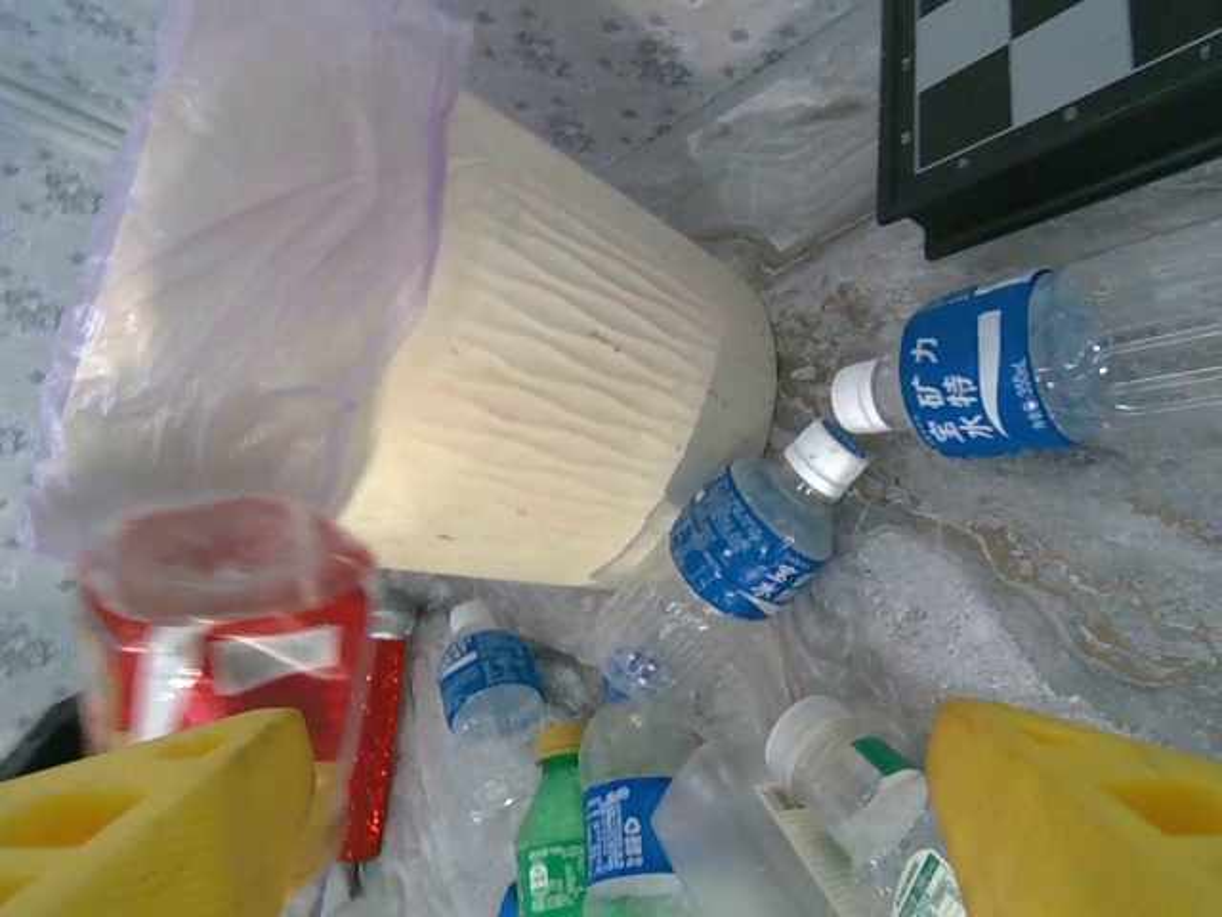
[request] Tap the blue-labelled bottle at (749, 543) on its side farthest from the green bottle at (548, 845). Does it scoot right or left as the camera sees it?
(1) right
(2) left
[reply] 2
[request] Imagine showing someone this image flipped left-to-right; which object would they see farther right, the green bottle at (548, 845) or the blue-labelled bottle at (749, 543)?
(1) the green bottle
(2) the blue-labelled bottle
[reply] 1
